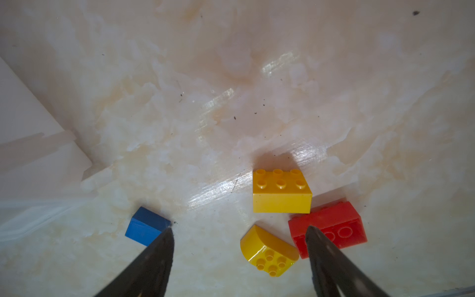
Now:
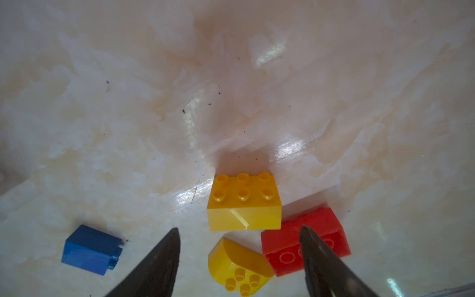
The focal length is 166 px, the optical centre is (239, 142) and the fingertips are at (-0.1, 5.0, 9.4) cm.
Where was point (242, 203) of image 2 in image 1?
[281, 190]
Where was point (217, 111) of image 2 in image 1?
[261, 118]
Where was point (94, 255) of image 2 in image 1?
[151, 232]
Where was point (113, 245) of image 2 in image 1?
[163, 226]
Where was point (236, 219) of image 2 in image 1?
[275, 203]
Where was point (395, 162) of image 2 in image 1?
[406, 164]
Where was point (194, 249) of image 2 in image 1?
[229, 233]
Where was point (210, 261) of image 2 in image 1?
[242, 244]
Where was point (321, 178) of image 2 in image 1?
[342, 176]
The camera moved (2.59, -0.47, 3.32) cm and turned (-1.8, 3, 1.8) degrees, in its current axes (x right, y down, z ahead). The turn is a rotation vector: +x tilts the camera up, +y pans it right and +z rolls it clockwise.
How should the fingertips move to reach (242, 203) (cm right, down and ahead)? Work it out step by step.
Match in image 1: (281, 190)
Lens distortion: small
Corrected for the turn = (281, 190) rotated by (1.8, -3, -1.8) degrees = (273, 183)
Shift in x = 273 − 242 = 31 px
Pixels from centre = 273 − 239 = 34 px
Depth = (focal length × move right − pixels from centre × move ahead) ÷ shift = (166 × 2.59 − 34 × 3.32) ÷ 31 = (429.94 − 112.88) ÷ 31 = 317.06 ÷ 31 = 10.2 cm
Right of the camera ≈ 0.2 cm
Down from the camera ≈ 3.5 cm
From the fingertips = (right, down, depth) − fingertips = (0.2, 3.5, 10.2) − (-0.1, 5.0, 9.4) = (0.3, -1.5, 0.8) cm
Between the fingers? maybe
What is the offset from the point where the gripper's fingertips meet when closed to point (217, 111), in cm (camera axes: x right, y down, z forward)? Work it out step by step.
Match in image 1: (261, 118)
Lens distortion: small
Corrected for the turn = (261, 118) rotated by (1.8, -3, -1.8) degrees = (251, 112)
Shift in x = 251 − 217 = 34 px
Pixels from centre = 251 − 239 = 12 px
Depth = (focal length × move right − pixels from centre × move ahead) ÷ shift = (166 × 2.59 − 12 × 3.32) ÷ 34 = (429.94 − 39.84) ÷ 34 = 390.1 ÷ 34 = 11.5 cm
Right of the camera = (x − centre x) × depth ÷ focal length = (217 − 239) × 11.5 ÷ 166 = -1.5 cm
Down from the camera = (y − centre y) × depth ÷ focal length = (111 − 142) × 11.5 ÷ 166 = -2.1 cm
From the fingertips = (right, down, depth) − fingertips = (-1.5, -2.1, 11.5) − (-0.1, 5.0, 9.4) = (-1.4, -7.1, 2.1) cm
Between the fingers? no
